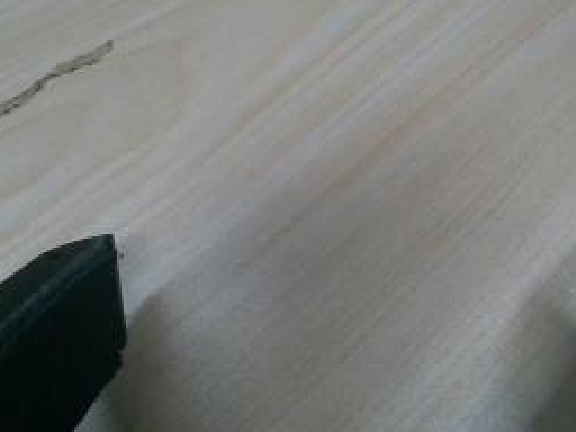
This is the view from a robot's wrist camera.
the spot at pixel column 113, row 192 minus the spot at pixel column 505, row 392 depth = 2.6 centimetres
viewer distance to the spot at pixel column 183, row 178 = 12.2 centimetres
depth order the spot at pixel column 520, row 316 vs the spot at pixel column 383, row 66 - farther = the spot at pixel column 383, row 66
